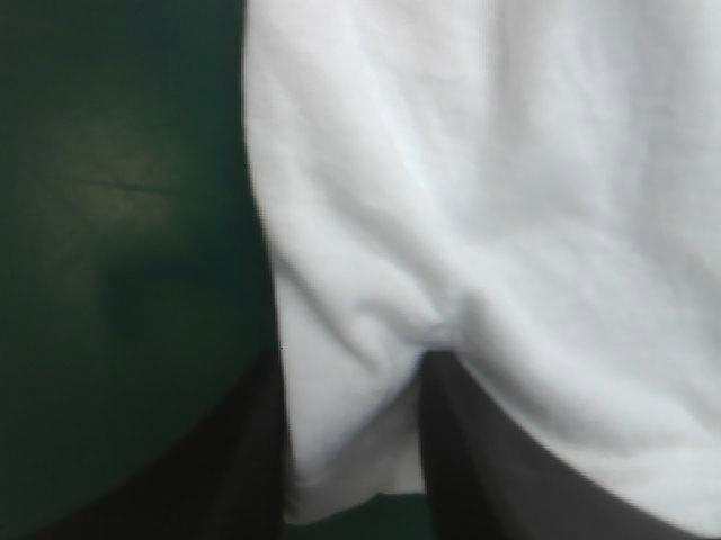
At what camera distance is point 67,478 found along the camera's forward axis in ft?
0.403

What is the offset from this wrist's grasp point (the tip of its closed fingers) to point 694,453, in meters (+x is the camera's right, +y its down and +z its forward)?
(0.075, 0.016, 0.007)

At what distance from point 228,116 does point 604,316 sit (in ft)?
0.280

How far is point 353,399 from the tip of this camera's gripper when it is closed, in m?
0.007

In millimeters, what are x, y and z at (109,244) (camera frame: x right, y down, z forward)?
(-45, 0, 102)

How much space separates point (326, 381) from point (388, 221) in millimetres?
35

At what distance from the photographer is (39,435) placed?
0.389ft

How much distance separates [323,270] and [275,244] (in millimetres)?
10

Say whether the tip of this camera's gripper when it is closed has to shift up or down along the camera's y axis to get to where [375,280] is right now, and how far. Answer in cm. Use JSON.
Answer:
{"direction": "up", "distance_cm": 2.4}

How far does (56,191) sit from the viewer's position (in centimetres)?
9.8

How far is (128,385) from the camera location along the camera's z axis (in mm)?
114

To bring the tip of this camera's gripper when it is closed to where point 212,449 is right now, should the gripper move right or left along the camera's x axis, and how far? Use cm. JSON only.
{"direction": "left", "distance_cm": 2.2}

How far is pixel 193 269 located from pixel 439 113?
0.180 feet

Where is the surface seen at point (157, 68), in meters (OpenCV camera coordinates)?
(-0.032, -0.028, 0.090)

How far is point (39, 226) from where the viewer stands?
10.0 centimetres

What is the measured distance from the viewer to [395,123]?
0.104m

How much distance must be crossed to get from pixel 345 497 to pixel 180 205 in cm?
7.5

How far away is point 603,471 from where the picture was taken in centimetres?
12.5

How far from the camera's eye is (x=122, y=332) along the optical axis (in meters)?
0.109

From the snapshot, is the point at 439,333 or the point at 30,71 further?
the point at 439,333

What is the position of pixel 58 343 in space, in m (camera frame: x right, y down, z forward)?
(-0.058, 0.020, 0.110)

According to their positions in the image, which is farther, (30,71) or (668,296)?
(668,296)

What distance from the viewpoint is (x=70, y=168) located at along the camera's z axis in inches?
3.79

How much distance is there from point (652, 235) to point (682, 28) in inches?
1.53

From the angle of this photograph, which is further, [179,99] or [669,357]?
[669,357]
